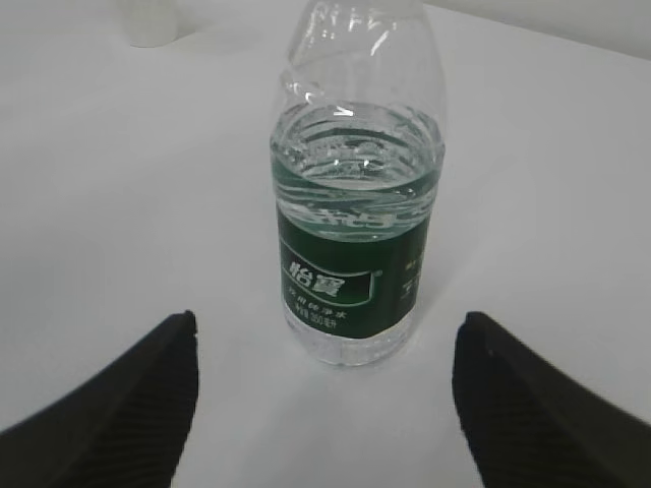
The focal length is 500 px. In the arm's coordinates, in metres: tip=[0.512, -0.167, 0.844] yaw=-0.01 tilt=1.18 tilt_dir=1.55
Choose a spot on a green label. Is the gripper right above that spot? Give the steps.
Green label: at (351, 290)
Going straight down, the gripper lands at: (312, 462)
Offset right in the picture ≈ 0.013 m
Offset up in the picture ≈ 0.042 m
Picture right, in the arm's axes = (cos(yaw), sin(yaw)) = (cos(-0.01), sin(-0.01)) = (1.000, -0.010)
Picture up, in the arm's axes = (-sin(yaw), cos(yaw)) = (0.010, 1.000)
Move = offset right * picture right + offset up * picture up = 0.013 * (1.000, -0.010) + 0.042 * (0.010, 1.000) = (0.013, 0.042) m
Target = tip + move = (0.512, -0.167) + (0.013, 0.042) = (0.525, -0.125) m
Length of the move = sqrt(0.013^2 + 0.042^2) = 0.044 m
Lined up (within 0.02 m)? 0.044 >= 0.02, so no
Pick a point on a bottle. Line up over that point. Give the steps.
Bottle: at (358, 147)
Going straight down, the gripper lands at: (312, 462)
Offset right in the picture ≈ 0.010 m
Offset up in the picture ≈ 0.056 m
Picture right, in the arm's axes = (cos(yaw), sin(yaw)) = (cos(-0.01), sin(-0.01)) = (1.000, -0.010)
Picture up, in the arm's axes = (-sin(yaw), cos(yaw)) = (0.010, 1.000)
Move = offset right * picture right + offset up * picture up = 0.010 * (1.000, -0.010) + 0.056 * (0.010, 1.000) = (0.011, 0.056) m
Target = tip + move = (0.512, -0.167) + (0.011, 0.056) = (0.523, -0.111) m
Length of the move = sqrt(0.011^2 + 0.056^2) = 0.057 m
Lined up already (within 0.02 m)? 0.057 >= 0.02, so no
